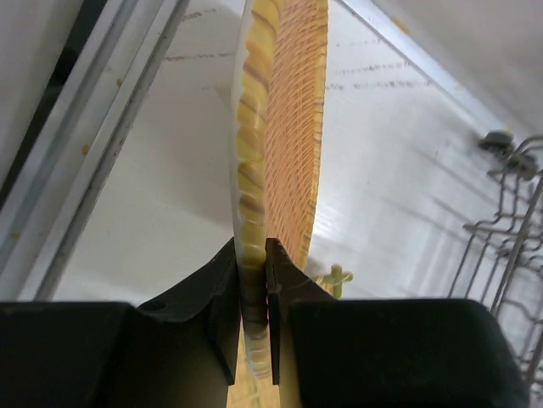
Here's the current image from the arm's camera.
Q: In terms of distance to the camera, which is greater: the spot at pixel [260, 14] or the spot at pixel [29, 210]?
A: The spot at pixel [29, 210].
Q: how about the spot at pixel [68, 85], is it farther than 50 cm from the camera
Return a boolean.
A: False
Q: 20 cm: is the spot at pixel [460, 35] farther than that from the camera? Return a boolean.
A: True
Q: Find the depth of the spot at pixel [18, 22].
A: 22.1 cm.
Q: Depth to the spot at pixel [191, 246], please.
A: 27.1 cm.
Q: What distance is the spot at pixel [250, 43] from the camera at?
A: 9.0 cm.
